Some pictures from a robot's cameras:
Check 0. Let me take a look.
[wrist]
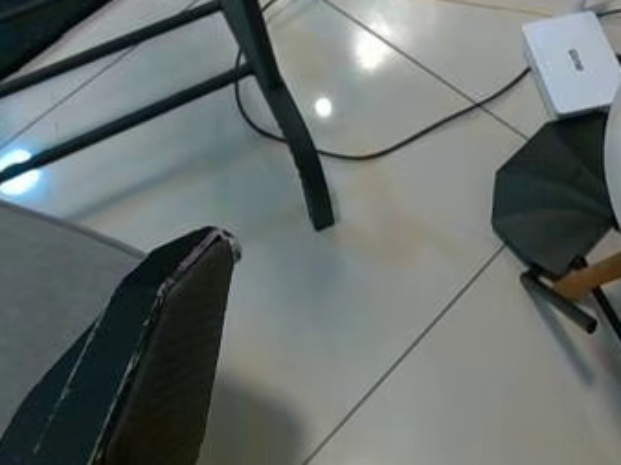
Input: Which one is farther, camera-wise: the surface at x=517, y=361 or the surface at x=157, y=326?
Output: The surface at x=517, y=361
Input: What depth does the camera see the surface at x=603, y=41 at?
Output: 91 cm
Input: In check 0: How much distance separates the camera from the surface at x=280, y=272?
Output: 87 cm
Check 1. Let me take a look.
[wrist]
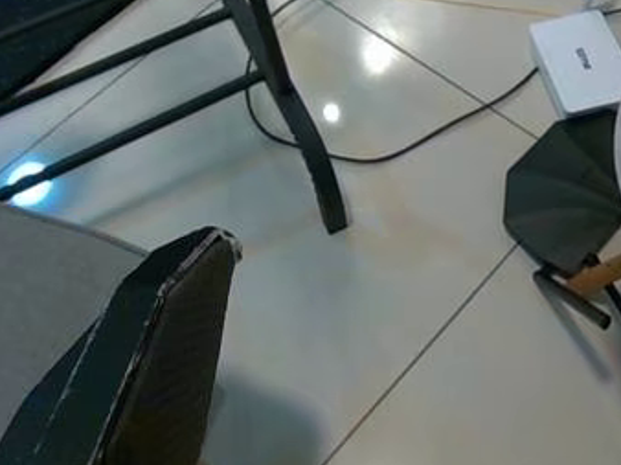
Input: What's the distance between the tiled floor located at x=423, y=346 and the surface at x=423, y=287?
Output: 7 cm
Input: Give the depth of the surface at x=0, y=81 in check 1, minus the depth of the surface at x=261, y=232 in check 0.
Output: 16 cm
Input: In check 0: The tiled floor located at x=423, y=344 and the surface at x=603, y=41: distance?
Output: 46 cm
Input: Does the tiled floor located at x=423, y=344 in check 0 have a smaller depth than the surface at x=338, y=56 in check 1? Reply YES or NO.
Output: YES
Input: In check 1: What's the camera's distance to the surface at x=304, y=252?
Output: 89 cm
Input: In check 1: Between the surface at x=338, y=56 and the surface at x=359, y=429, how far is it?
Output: 50 cm
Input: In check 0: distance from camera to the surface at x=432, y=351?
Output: 81 cm
